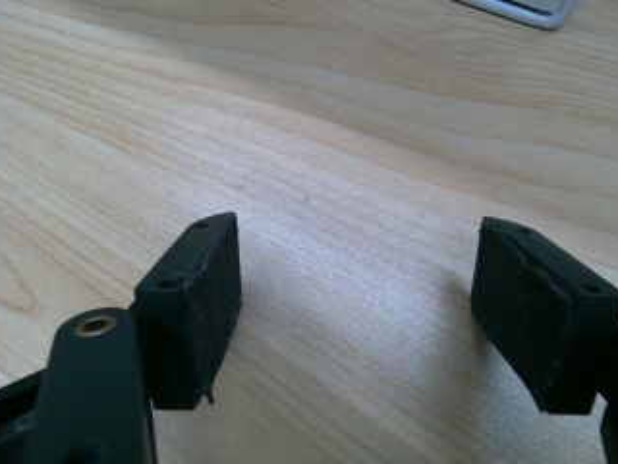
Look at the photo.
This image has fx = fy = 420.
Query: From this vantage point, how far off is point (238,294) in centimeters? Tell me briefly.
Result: It's about 10.4 centimeters away.
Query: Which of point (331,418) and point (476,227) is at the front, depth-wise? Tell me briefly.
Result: Point (331,418), I think.
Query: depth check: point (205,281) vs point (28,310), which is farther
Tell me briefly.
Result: I'd go with point (28,310).
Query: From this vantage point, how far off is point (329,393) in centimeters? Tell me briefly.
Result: Roughly 9.5 centimeters from the viewpoint.
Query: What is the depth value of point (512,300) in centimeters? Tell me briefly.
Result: It's 7.6 centimeters away.
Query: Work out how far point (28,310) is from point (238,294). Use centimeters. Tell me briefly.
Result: The distance is about 5.3 centimeters.
